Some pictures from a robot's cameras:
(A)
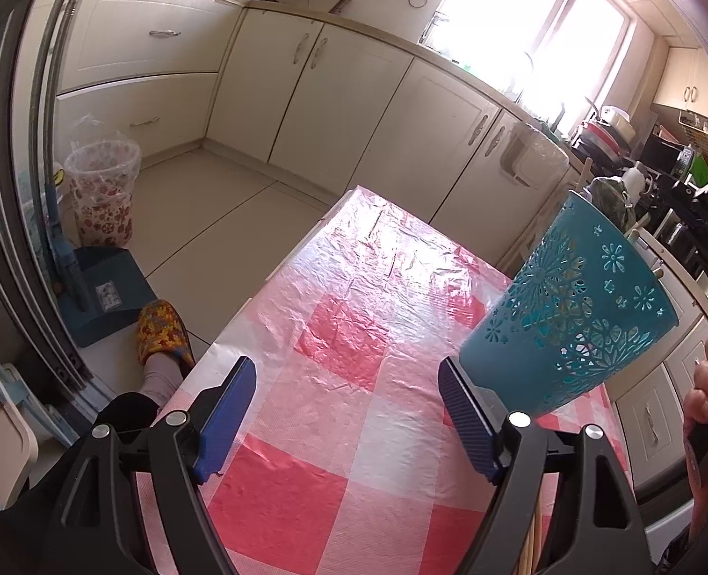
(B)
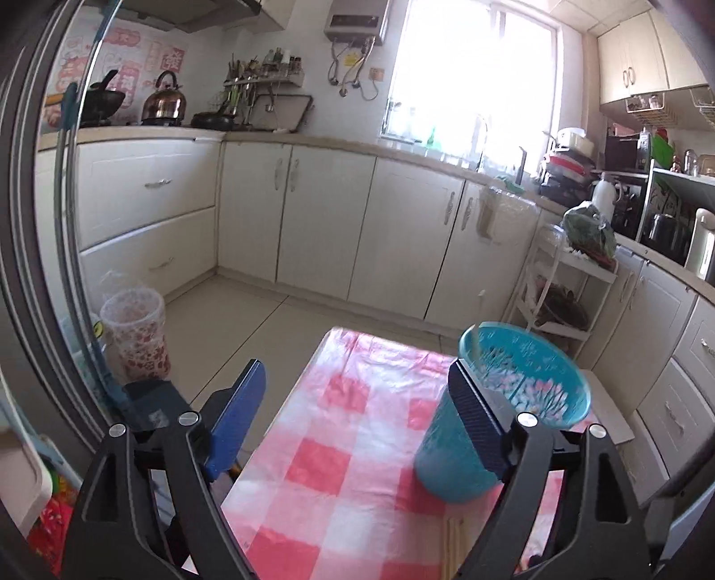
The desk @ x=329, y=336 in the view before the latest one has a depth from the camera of 17.5 cm.
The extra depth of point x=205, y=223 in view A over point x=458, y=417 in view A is 73.1 cm.
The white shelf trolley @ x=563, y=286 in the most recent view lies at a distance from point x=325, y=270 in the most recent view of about 109.4 cm.
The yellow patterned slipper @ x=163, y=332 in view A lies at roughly 43.0 cm from the camera.
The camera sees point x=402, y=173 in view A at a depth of 103.7 cm.
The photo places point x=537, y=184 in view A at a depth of 82.6 cm.
